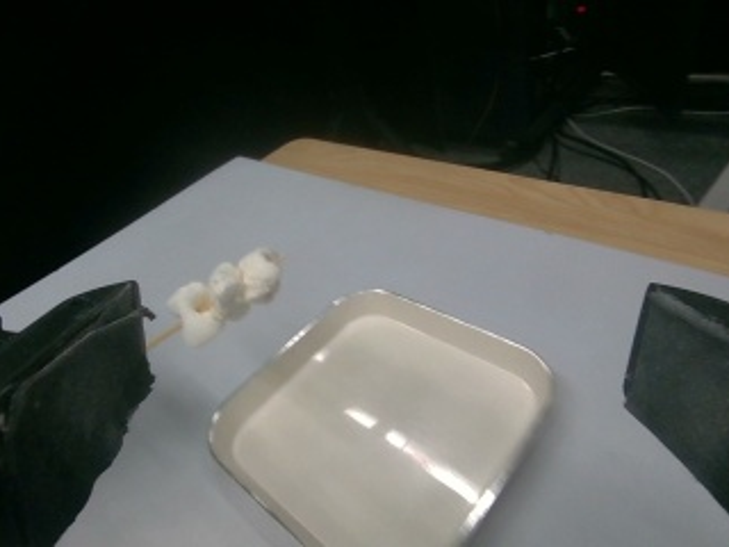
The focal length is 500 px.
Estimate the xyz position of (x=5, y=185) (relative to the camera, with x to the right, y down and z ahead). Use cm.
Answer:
(-52.3, -12.8, 68.6)

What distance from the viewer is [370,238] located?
42.2cm

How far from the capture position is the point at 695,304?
0.267ft

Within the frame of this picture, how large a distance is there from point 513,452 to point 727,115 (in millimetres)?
1933

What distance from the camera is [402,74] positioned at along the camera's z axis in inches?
62.04

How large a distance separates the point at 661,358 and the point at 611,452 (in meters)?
0.18

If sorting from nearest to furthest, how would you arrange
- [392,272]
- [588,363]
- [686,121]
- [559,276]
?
1. [588,363]
2. [559,276]
3. [392,272]
4. [686,121]

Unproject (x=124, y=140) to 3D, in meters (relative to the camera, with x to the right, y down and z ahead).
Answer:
(-0.405, -0.225, 0.807)

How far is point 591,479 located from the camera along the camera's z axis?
0.765 ft

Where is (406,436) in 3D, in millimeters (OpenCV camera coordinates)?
(22, 87, 267)

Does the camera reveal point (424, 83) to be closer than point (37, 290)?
No

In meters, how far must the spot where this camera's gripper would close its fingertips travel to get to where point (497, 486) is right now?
0.15

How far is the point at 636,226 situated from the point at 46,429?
0.42m

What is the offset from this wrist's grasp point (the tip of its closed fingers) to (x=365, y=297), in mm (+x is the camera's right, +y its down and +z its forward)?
(-2, 10, 226)

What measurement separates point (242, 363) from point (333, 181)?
0.24 metres

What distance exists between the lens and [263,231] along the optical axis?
465 mm

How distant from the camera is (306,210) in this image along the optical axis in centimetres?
47.8

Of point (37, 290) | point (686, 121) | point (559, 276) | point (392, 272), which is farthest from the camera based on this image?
point (686, 121)

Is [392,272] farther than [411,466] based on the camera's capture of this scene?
Yes

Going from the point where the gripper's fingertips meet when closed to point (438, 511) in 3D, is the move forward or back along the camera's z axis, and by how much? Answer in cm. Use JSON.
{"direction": "forward", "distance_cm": 12.0}

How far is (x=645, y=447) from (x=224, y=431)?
0.22 metres

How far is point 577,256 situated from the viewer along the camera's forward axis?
1.152 feet

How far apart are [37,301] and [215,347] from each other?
23.2 centimetres

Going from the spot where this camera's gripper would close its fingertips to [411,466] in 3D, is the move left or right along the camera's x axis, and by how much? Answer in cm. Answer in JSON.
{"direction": "right", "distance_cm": 2.2}

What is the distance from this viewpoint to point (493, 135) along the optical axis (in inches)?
63.47

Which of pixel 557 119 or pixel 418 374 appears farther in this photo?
pixel 557 119

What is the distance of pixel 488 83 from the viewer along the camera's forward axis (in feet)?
4.96
